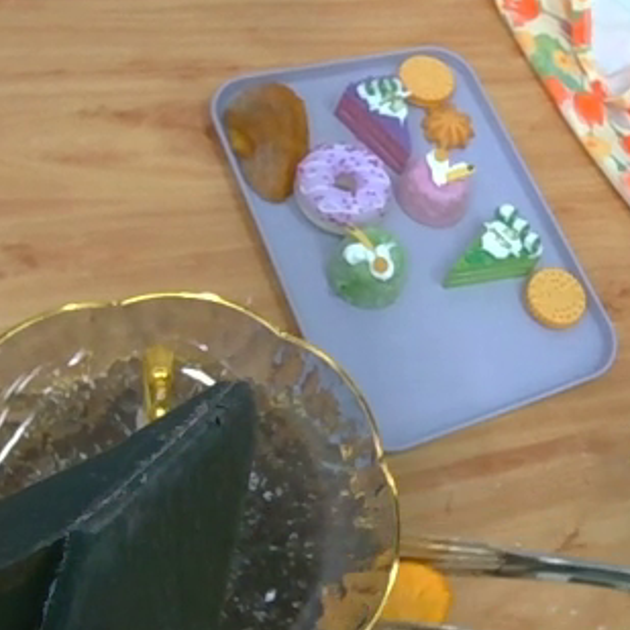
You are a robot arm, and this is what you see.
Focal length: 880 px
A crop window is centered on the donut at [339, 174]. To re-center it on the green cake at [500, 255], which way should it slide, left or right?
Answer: Right.
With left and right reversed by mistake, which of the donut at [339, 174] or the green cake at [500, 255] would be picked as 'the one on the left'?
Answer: The green cake.
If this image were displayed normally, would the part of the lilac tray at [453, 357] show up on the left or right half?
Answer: Right.
